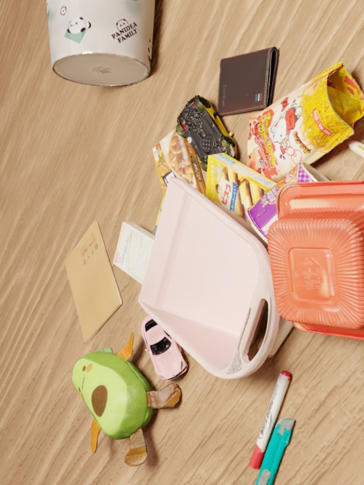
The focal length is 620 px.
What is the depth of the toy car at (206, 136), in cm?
100.5
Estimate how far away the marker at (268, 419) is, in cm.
85.2
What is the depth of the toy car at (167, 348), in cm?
102.3
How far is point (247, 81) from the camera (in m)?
0.963
